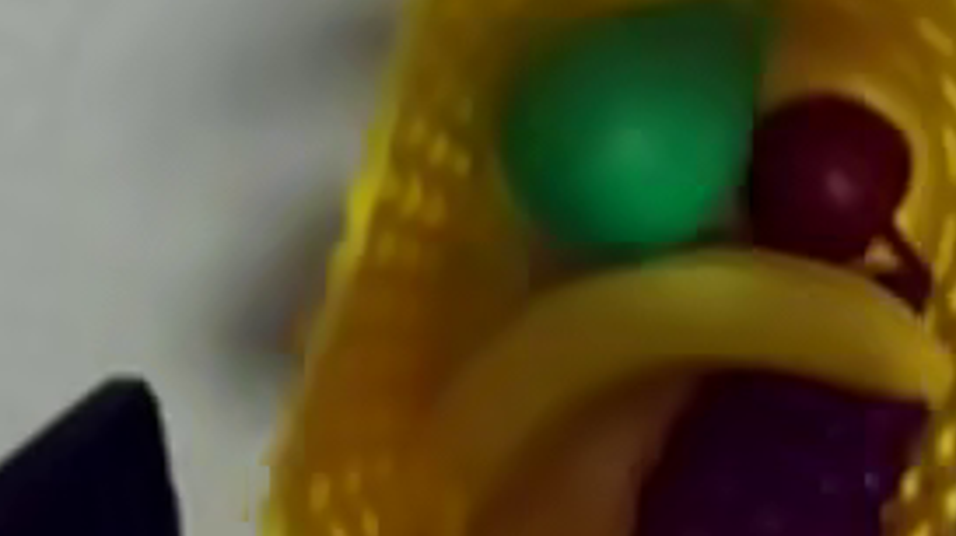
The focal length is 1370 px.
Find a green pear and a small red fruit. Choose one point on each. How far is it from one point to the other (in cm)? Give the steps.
Green pear: at (621, 124), depth ≈ 32.7 cm
Small red fruit: at (828, 169), depth ≈ 34.0 cm
Offset across the image ≈ 5.3 cm
Depth offset = 34.0 - 32.7 = 1.3 cm
Distance = √(offset across the image² + depth offset²) = √(5.3² + 1.3²) = 5.5 cm
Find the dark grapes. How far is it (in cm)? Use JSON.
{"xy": [768, 495], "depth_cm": 32.6}
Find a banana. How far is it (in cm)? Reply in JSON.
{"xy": [688, 334], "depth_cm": 33.1}
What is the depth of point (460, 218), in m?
0.35
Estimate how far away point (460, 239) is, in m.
0.35
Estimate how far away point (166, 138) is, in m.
0.37
